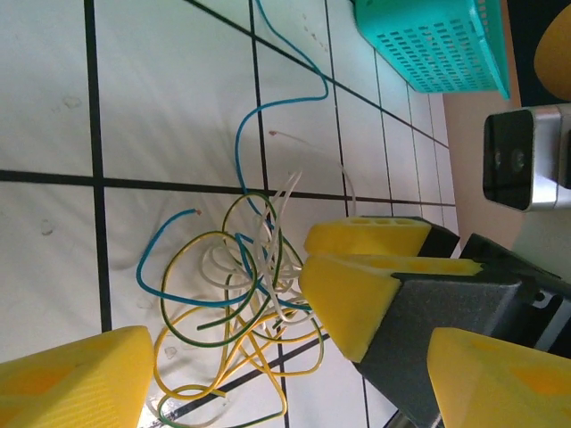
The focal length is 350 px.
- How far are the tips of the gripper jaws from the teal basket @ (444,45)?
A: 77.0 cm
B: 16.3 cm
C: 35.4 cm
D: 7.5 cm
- C: 35.4 cm
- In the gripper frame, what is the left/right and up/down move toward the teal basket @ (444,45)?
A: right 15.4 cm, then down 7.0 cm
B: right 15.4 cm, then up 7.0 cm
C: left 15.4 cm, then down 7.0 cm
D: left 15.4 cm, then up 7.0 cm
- B: right 15.4 cm, then up 7.0 cm
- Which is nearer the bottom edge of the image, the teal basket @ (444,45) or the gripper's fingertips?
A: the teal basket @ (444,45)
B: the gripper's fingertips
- B: the gripper's fingertips
